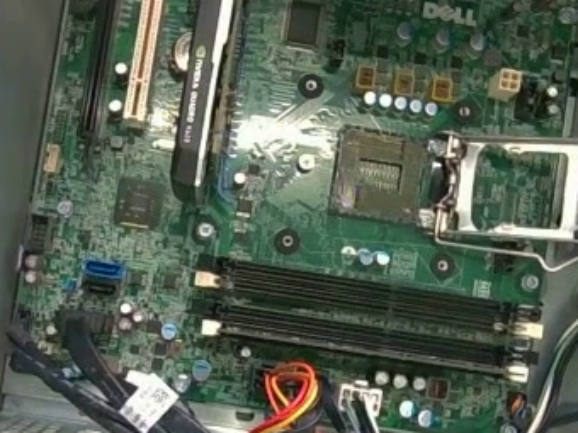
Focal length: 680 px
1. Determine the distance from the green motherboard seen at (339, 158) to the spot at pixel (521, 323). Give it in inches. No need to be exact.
Approx. 4 in
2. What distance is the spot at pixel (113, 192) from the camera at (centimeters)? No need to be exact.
Approx. 31 cm
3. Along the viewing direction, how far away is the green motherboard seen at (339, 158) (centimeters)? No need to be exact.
Approx. 33 cm
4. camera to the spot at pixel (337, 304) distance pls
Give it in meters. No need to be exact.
Approx. 0.31 m
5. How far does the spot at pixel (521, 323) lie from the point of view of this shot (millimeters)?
Approx. 311 mm
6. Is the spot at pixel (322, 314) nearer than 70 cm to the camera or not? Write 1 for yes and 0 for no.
1
